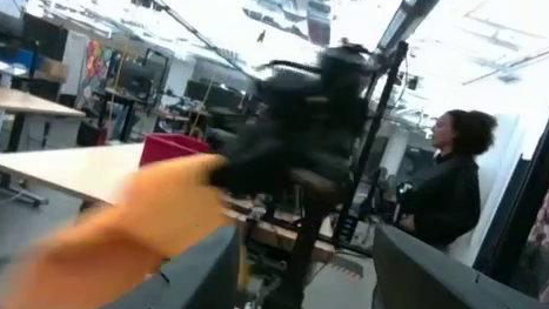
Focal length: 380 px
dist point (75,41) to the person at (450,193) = 4.92 meters
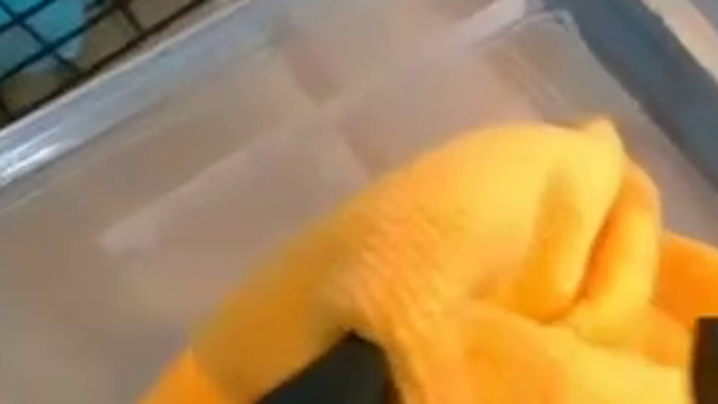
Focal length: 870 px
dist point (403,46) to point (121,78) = 0.18 meters
